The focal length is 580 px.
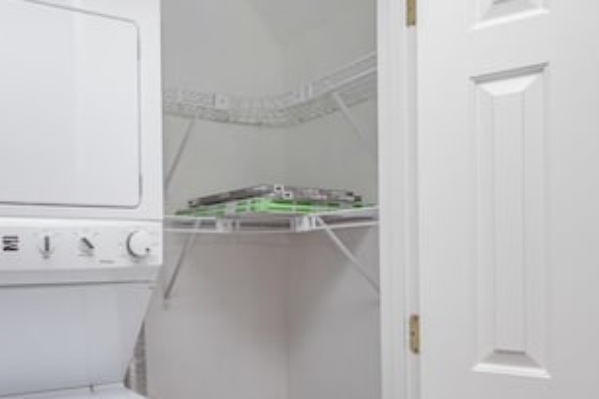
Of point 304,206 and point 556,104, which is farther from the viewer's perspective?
point 304,206

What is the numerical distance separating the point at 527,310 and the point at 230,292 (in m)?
1.38

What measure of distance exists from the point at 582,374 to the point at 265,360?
4.98ft

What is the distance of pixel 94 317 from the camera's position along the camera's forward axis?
58.8 inches

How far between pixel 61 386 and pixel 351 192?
4.34 ft

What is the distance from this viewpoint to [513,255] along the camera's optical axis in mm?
1353

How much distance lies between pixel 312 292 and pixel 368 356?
393mm

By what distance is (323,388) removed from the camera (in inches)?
95.6

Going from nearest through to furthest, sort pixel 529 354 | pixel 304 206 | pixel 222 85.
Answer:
pixel 529 354
pixel 304 206
pixel 222 85

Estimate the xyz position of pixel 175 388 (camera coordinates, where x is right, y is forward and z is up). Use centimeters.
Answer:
(-51, 223, -77)

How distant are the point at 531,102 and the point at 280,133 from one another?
1.47m

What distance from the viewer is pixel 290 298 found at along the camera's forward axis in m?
2.62

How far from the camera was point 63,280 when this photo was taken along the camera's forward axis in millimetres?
1413

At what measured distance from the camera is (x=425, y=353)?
1.46 meters

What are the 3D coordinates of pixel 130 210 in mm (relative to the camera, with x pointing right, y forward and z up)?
(-445, 1458, -28)

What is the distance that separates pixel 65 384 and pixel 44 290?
29 cm

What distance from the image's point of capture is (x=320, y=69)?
257 cm

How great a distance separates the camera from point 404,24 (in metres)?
1.63

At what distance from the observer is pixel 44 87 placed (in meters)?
1.35

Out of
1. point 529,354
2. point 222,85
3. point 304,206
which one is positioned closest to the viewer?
point 529,354

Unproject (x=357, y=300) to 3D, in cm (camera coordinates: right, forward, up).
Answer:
(21, 233, -40)
